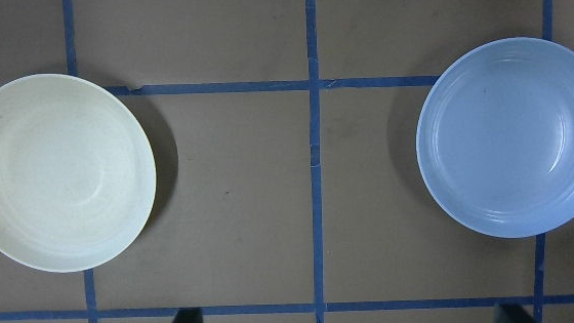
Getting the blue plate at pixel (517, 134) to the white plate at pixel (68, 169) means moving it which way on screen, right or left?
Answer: Left
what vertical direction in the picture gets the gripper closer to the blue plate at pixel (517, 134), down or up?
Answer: Up
